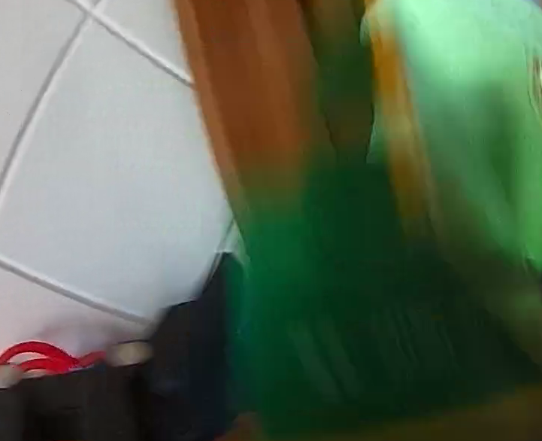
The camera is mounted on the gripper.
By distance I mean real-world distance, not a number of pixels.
* **Euclidean distance point (92, 99) to point (52, 320):** 34.6 centimetres
* **camera range to point (92, 99):** 68.0 centimetres
* **point (67, 103) range from camera:** 65.4 centimetres
* **point (52, 320) or point (172, 273) farther away:** point (172, 273)
* **camera range to point (74, 266):** 67.7 centimetres
* **point (128, 17) to point (172, 273) straight line:** 43.6 centimetres
* **point (98, 309) depth value:** 70.5 centimetres
